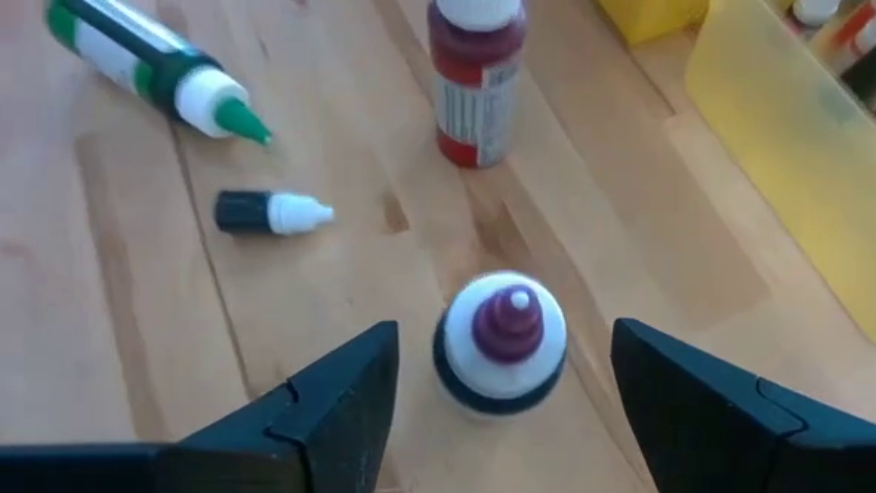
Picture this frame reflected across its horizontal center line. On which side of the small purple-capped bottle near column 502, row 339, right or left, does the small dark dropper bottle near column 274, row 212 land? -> left
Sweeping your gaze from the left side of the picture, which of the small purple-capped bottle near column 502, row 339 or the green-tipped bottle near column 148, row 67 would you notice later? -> the small purple-capped bottle
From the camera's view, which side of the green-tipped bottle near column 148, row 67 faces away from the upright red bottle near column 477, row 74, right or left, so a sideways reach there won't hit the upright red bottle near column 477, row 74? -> left
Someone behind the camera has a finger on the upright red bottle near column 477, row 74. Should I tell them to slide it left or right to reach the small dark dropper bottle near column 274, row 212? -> left
